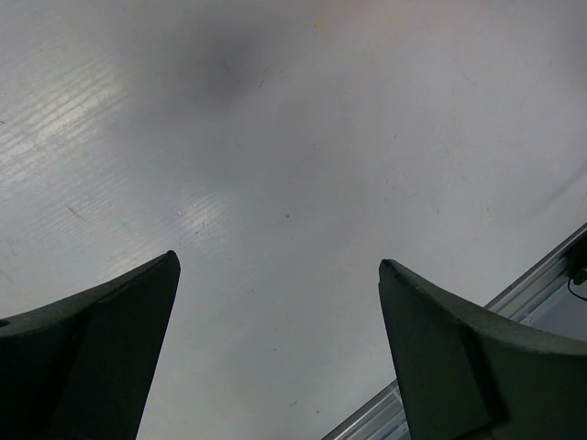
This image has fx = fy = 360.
- Give the depth of the surface at column 84, row 255 relative to the camera.
1: 265 millimetres 2: 119 millimetres 3: 178 millimetres 4: 394 millimetres
- 1
- From the camera, how far is the surface at column 393, row 34?
1: 174 millimetres 2: 503 millimetres 3: 296 millimetres 4: 103 millimetres
- 3
- Please report the distance between the lens and the surface at column 339, row 281.
1: 228 millimetres 2: 142 millimetres 3: 365 millimetres 4: 89 millimetres
- 3
- Guess how far the surface at column 424, row 320 is from the lens.
1: 43 millimetres 2: 65 millimetres 3: 98 millimetres
- 3
- Find the distance between the surface at column 282, row 128 and the camera.
1: 169 millimetres 2: 58 millimetres 3: 99 millimetres 4: 288 millimetres
- 4
- Distance from camera to the surface at column 487, row 344: does it exceed 100 millimetres?
1: Yes 2: No
- 2
- If you stretched a string from the surface at column 424, row 320 straight to the surface at column 282, row 128, how long would it be?
1: 386 millimetres 2: 220 millimetres 3: 125 millimetres 4: 71 millimetres
- 2
